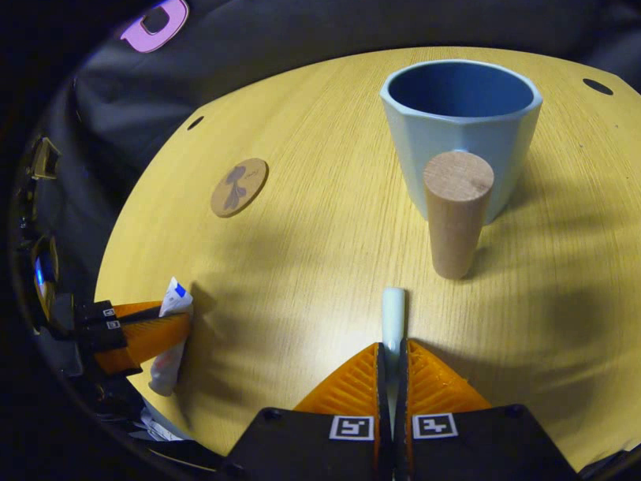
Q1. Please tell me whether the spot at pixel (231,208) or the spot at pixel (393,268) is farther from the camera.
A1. spot at pixel (231,208)

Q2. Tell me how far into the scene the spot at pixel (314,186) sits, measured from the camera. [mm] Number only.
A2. 227

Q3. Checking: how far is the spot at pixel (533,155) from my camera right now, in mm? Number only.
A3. 144

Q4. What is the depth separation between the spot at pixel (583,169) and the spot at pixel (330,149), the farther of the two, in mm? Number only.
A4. 126

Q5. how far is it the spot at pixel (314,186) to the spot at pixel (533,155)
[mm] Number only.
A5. 197

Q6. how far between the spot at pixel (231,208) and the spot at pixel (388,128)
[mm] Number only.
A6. 188

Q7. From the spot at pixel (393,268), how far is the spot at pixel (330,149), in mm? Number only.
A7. 154

